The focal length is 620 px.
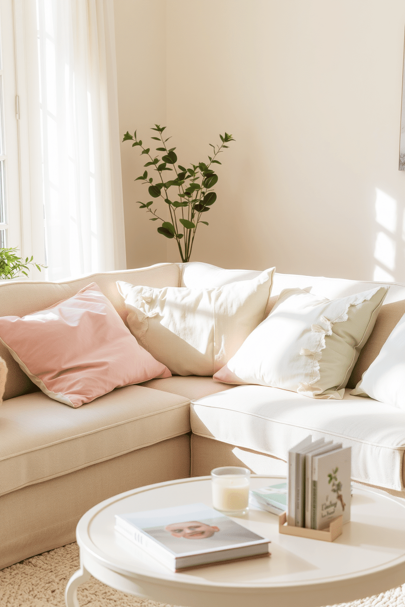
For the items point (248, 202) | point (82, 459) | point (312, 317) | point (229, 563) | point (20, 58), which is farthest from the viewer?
point (248, 202)

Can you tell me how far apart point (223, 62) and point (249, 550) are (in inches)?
140

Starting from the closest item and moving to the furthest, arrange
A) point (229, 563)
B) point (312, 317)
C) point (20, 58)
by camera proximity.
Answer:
1. point (229, 563)
2. point (312, 317)
3. point (20, 58)

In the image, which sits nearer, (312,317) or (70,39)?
(312,317)

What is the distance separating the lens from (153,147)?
4309 mm

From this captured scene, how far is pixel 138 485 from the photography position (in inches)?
83.4

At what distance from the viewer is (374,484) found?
1775mm

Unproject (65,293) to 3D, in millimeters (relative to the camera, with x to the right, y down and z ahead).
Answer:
(-554, -39, 2520)

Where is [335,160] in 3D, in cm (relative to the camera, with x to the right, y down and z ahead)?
(77, -83, 362)

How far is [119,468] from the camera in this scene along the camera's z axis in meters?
2.05

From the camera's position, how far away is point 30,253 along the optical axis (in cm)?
342

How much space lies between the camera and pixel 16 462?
5.79 feet

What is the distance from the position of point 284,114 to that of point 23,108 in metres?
1.53

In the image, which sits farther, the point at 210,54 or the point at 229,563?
the point at 210,54

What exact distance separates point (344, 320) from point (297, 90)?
2.01 meters

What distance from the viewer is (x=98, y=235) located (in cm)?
365

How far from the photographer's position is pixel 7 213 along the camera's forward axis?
3.34 m

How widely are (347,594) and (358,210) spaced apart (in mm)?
2797

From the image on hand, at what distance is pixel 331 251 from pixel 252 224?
23.5 inches

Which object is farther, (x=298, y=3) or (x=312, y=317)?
(x=298, y=3)

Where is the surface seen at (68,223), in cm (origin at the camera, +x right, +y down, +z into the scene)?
(-77, -46, 356)

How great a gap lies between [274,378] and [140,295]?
0.73 metres

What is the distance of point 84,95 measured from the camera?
3541 millimetres
